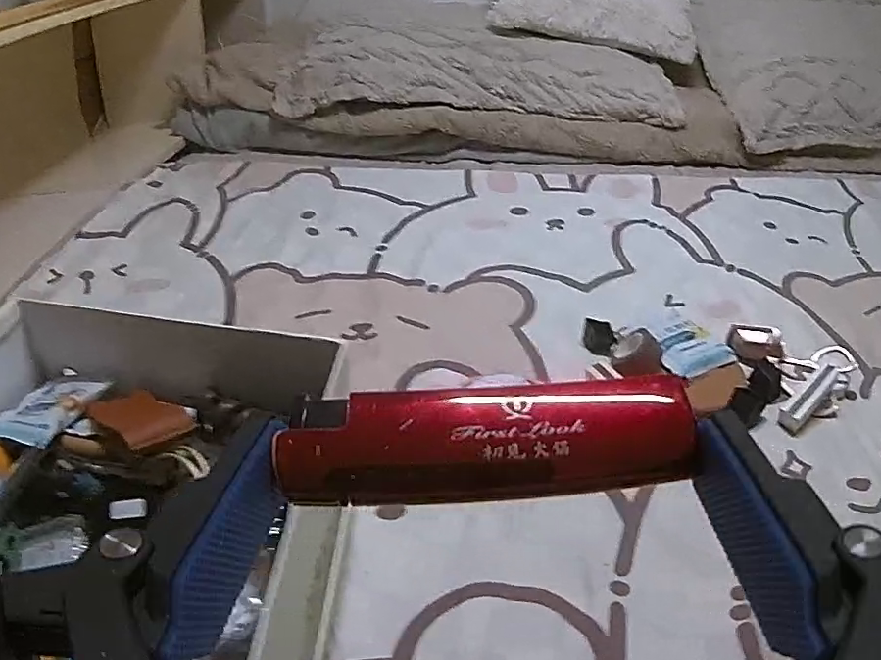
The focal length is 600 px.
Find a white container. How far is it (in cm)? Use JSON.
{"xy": [170, 344], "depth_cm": 35.1}
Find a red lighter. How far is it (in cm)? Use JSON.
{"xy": [483, 439], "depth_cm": 10.5}
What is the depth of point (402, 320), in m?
0.579
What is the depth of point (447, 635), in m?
0.289
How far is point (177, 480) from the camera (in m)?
0.272
